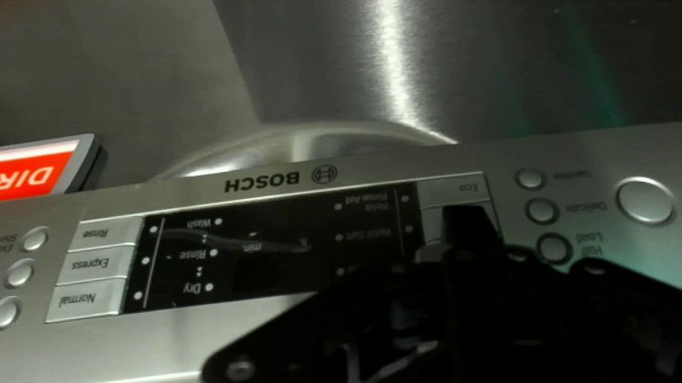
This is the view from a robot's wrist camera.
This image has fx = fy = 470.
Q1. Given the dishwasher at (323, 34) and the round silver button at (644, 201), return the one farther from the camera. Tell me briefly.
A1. Farther: the dishwasher

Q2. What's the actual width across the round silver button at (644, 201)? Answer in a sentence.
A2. I'd say 23 mm.

